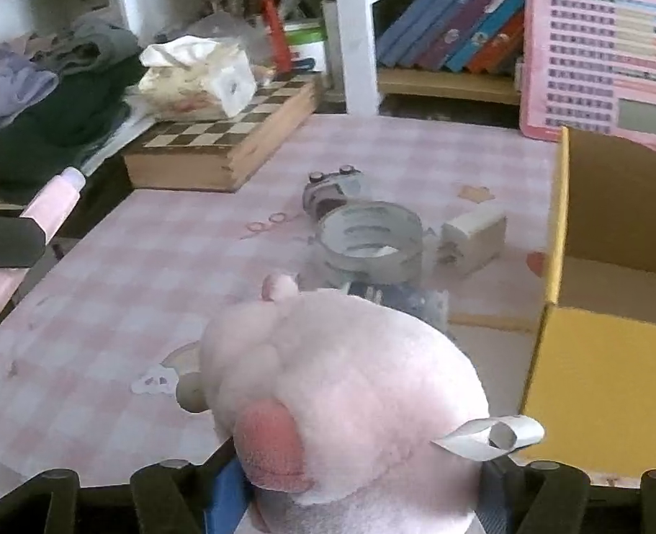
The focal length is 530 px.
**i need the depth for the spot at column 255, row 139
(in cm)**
I'd estimate 60.1 cm.

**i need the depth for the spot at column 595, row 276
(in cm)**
I'd estimate 41.0 cm.

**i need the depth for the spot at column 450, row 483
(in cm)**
I'd estimate 10.5 cm.

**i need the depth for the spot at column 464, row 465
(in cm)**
I'd estimate 10.6 cm.

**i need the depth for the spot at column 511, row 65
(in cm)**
I'd estimate 69.2 cm.

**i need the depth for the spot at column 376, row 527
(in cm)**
I'd estimate 10.4 cm.

